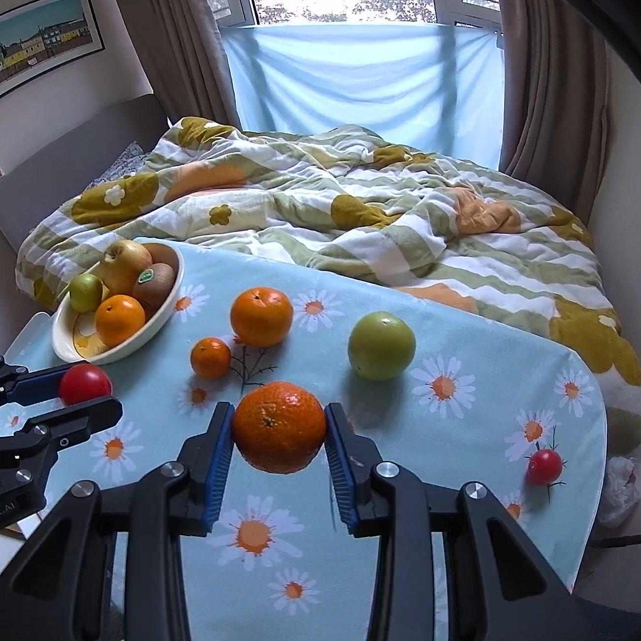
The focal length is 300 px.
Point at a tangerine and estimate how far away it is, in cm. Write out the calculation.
Position in the image: (279, 421)
Endpoints: (238, 405), (318, 450)
Apparent size = √((318 - 238)² + (450 - 405)²) = 92 px
Actual size ≈ 3.4 cm
Distance from the camera = focal length · actual size / apparent size = 300 · 3.4 / 92 = 11.1 cm
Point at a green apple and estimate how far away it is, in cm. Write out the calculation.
Position in the image: (381, 347)
Endpoints: (359, 375), (401, 319)
Apparent size = √((401 - 359)² + (375 - 319)²) = 70 px
Actual size ≈ 5.3 cm
Distance from the camera = focal length · actual size / apparent size = 300 · 5.3 / 70 = 22.7 cm
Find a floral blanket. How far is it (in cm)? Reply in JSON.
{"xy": [449, 231], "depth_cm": 59.9}
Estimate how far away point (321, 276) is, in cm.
33.2
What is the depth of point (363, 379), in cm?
24.8
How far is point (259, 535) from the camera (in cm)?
18.5
